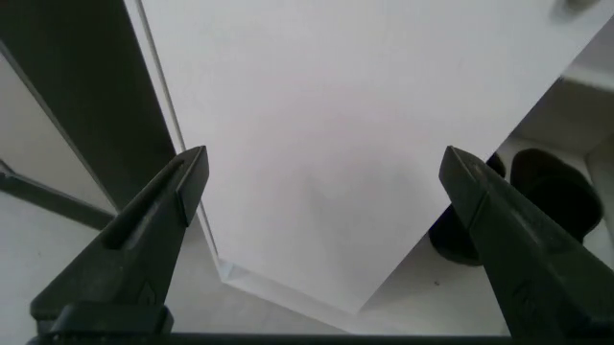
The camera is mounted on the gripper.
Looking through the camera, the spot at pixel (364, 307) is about 45.8 cm away.
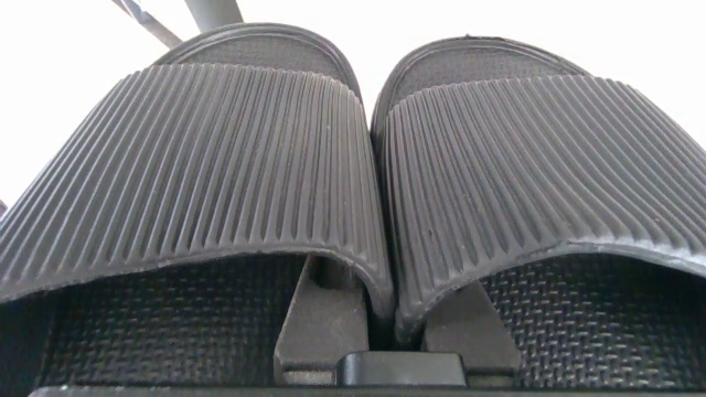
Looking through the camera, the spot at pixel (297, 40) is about 14.0 cm away.
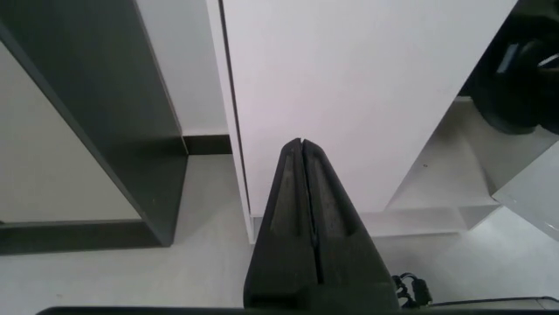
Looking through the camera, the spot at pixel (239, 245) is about 54.6 cm away.
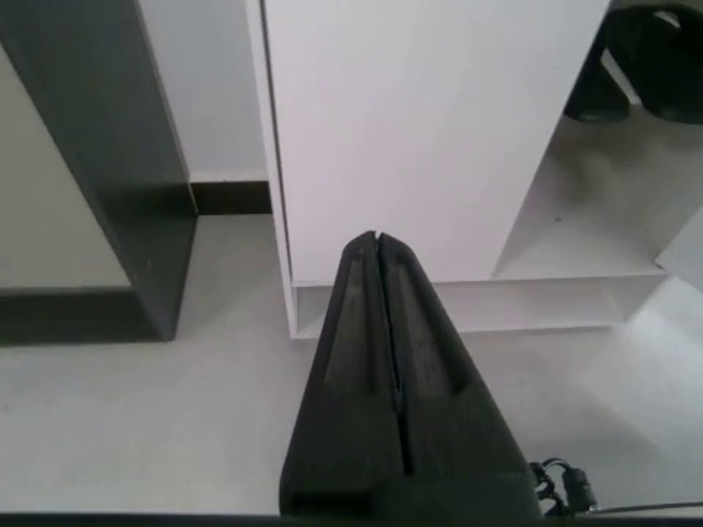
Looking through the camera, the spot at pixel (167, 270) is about 57.6 cm away.
